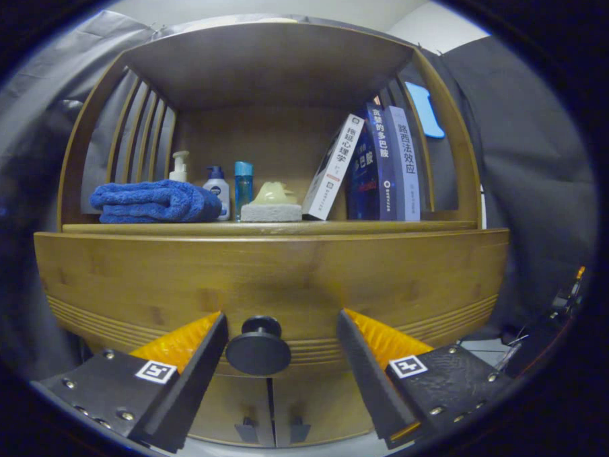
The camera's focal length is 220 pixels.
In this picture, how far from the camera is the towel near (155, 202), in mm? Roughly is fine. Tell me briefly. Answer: Roughly 225 millimetres from the viewpoint.
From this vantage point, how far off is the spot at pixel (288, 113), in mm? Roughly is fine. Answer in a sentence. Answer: That's 547 millimetres.
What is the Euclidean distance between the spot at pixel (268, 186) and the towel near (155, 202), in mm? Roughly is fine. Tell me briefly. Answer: About 148 millimetres, straight-line.
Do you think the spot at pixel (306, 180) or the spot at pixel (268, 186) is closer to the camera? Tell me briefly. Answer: The spot at pixel (268, 186).
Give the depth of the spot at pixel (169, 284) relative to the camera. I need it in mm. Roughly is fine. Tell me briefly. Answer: Roughly 149 millimetres from the viewpoint.
